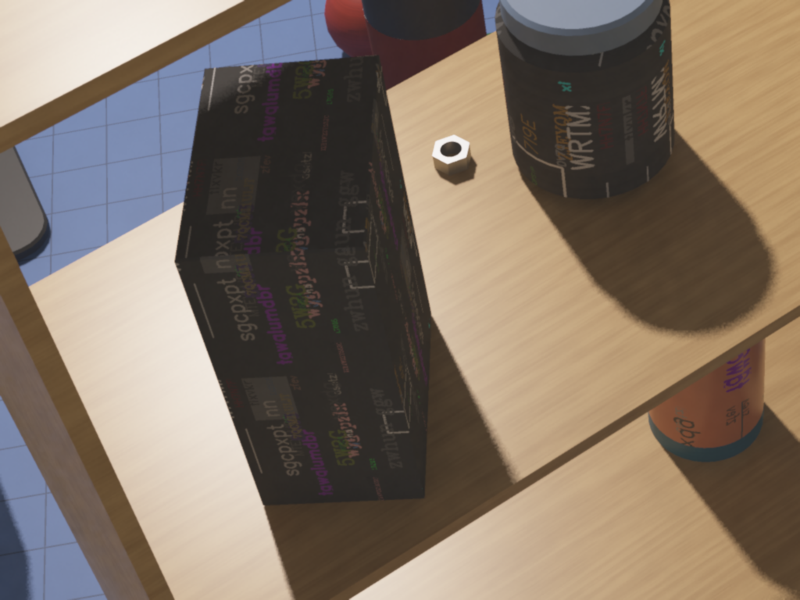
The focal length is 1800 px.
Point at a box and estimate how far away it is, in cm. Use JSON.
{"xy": [309, 279], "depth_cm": 62.3}
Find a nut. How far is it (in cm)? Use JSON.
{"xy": [449, 148], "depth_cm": 84.6}
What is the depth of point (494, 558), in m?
1.043
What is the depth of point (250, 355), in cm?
65.7
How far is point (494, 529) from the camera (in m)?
1.056
